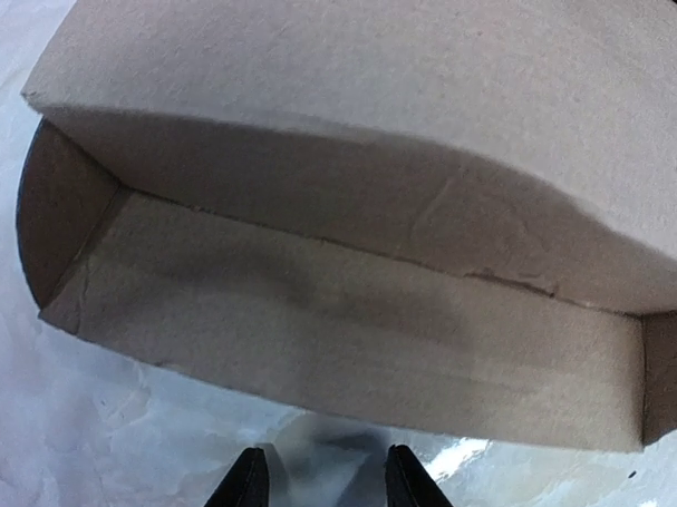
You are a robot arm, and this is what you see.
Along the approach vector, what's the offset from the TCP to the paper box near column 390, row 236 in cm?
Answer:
1.9 cm
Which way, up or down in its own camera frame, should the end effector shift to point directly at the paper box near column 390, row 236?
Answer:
up
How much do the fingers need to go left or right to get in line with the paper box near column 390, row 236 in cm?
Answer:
1.5 cm to the right
